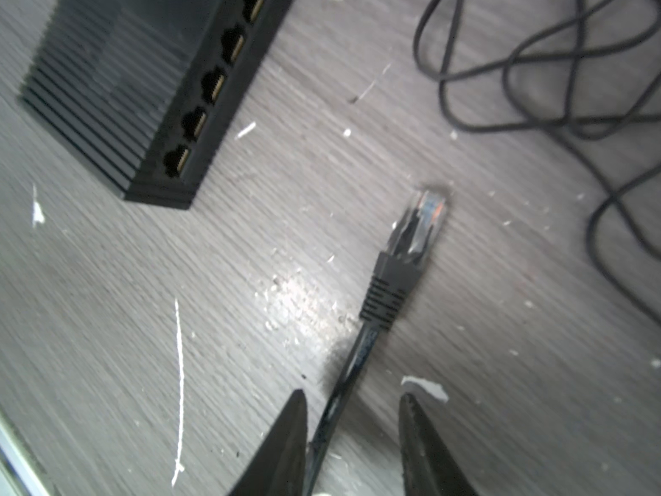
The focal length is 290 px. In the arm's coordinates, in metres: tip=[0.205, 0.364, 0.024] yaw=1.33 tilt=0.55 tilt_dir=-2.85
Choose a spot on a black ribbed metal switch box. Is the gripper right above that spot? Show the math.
Black ribbed metal switch box: at (147, 62)
Spot straight below the gripper: (360, 391)
Gap right in the picture ≈ -0.064 m
Gap up in the picture ≈ 0.107 m
Picture right, in the arm's axes = (cos(yaw), sin(yaw)) = (cos(1.33), sin(1.33)) = (0.238, 0.971)
Picture up, in the arm's axes = (-sin(yaw), cos(yaw)) = (-0.971, 0.238)
Move = gap right × picture right + gap up × picture up = -0.064 × (0.238, 0.971) + 0.107 × (-0.971, 0.238) = (-0.119, -0.037) m
Goal = tip + move = (0.205, 0.364) + (-0.119, -0.037) = (0.086, 0.327) m
Distance to move = √((-0.119)² + (-0.037)²) = 0.125 m
Lined up (within 0.02 m)? 0.125 ≥ 0.02, so no
